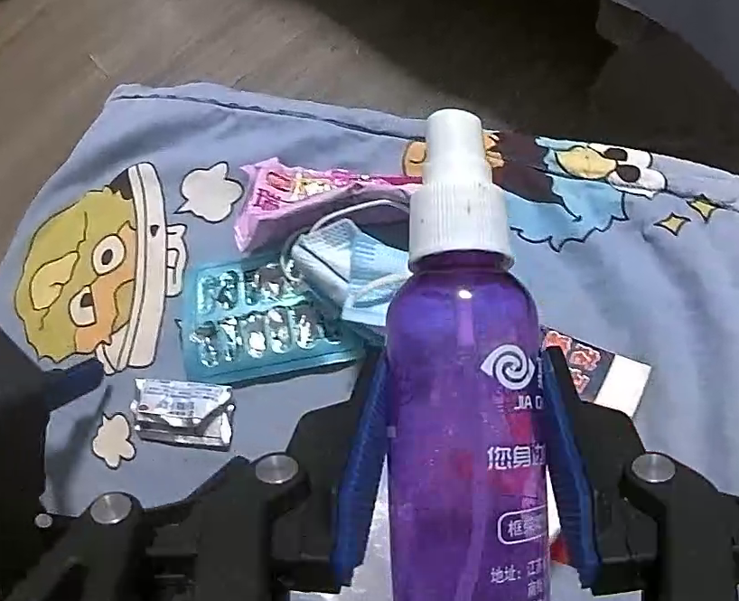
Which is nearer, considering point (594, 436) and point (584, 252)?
point (594, 436)

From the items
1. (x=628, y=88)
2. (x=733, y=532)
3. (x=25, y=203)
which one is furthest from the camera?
(x=25, y=203)

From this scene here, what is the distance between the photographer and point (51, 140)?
29.62 inches

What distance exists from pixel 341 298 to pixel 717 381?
0.575ft

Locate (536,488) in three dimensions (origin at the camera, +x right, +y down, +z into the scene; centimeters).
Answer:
(3.1, 3.7, 10.0)

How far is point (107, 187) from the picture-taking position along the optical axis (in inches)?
13.85

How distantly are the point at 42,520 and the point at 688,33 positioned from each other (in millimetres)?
519

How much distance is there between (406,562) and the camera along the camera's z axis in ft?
0.336

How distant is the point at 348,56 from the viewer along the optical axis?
68.8cm

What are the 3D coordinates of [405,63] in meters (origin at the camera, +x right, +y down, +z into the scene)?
(0.039, -0.300, 0.661)

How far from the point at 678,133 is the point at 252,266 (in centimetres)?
49.2

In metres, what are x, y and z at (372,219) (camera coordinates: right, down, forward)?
(0.001, -0.038, 0.262)

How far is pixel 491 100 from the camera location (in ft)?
2.003

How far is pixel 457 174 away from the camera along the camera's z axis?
0.115m

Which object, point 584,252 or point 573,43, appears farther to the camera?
point 573,43

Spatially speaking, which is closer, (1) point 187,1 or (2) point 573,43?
(2) point 573,43

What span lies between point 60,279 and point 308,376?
18.9 centimetres

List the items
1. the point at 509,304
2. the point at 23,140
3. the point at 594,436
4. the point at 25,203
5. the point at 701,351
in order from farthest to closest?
1. the point at 23,140
2. the point at 25,203
3. the point at 701,351
4. the point at 509,304
5. the point at 594,436

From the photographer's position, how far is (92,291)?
1.045 ft

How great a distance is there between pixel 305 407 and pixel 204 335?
0.218 feet

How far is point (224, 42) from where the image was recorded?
755mm

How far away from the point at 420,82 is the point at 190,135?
37.8cm

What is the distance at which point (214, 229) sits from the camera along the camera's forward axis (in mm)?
319
